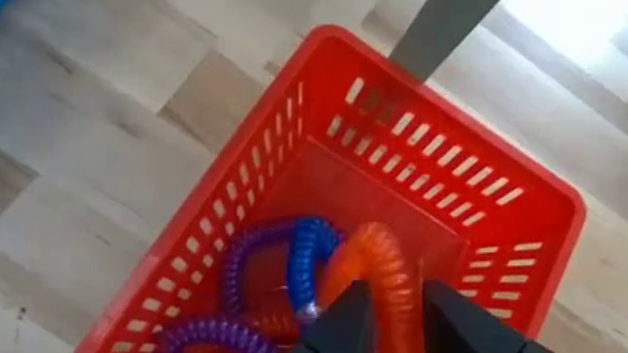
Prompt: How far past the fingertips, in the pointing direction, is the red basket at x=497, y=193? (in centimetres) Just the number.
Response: 7.8

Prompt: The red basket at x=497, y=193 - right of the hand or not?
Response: Yep.

